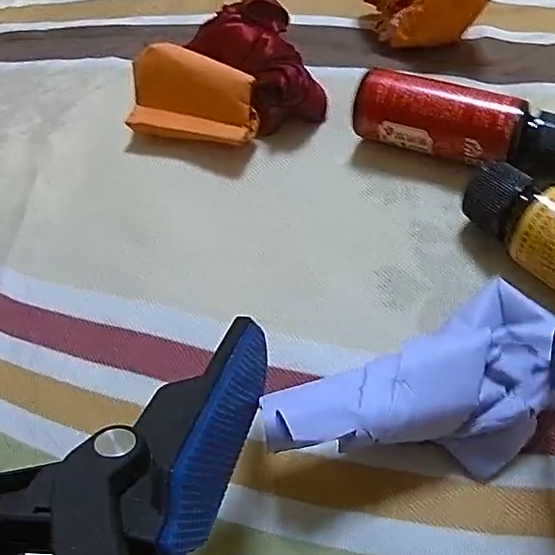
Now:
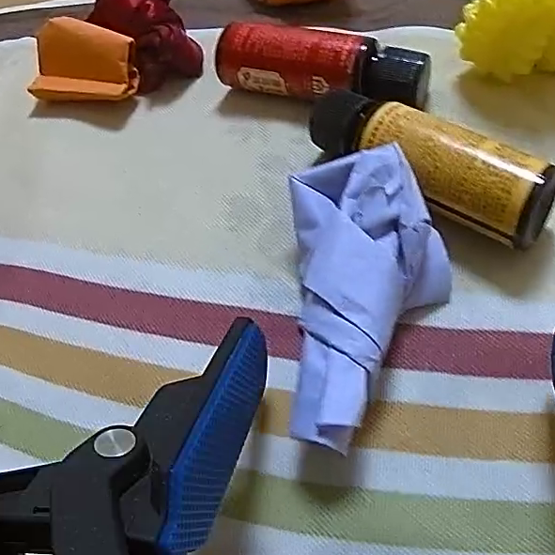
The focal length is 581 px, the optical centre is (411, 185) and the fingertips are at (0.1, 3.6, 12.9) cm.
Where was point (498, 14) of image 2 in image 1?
out of view
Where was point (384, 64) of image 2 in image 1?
[542, 132]
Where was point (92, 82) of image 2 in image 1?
[206, 121]
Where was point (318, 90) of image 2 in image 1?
[470, 154]
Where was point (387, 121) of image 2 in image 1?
[550, 210]
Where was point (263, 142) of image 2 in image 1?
[410, 206]
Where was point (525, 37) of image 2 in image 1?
out of view
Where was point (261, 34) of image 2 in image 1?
[407, 87]
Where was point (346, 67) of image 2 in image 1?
[503, 133]
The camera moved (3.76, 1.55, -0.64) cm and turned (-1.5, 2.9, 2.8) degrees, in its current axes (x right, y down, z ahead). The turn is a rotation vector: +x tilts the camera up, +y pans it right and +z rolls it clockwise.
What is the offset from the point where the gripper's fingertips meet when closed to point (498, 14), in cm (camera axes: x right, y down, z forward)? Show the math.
Match in image 1: out of view, so can't triangulate
Depth ≈ 17.4 cm
Right of the camera ≈ 2.7 cm
Down from the camera ≈ -5.3 cm
Offset = (right, down, depth) − fingertips = (2.7, -5.3, 17.4) − (0.1, 3.6, 12.9) = (2.6, -8.9, 4.5) cm
Would closing now pinch that exact spot? no
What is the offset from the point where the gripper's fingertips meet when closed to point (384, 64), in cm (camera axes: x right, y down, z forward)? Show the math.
Match in image 1: (542, 132)
Lens distortion: small
Without the rotation = (542, 132) rotated by (1.5, -2.9, -2.8) degrees = (509, 112)
Disparity in x = 509 − 384 = 125 px
Pixels from centre = 509 − 411 = 98 px
Depth = (focal length × move right − pixels from centre × move ahead) ÷ disparity = (581 × 3.76 − 98 × (-0.64)) ÷ 125 = (2184.56 − (-62.72)) ÷ 125 = 2247.28 ÷ 125 = 18.0 cm
Right of the camera = (x − centre x) × depth ÷ focal length = (384 − 411) × 18.0 ÷ 581 = -0.8 cm
Down from the camera = (y − centre y) × depth ÷ focal length = (64 − 185) × 18.0 ÷ 581 = -3.7 cm
Offset = (right, down, depth) − fingertips = (-0.8, -3.7, 18.0) − (0.1, 3.6, 12.9) = (-0.9, -7.3, 5.1) cm
Would closing now pinch that exact spot? no
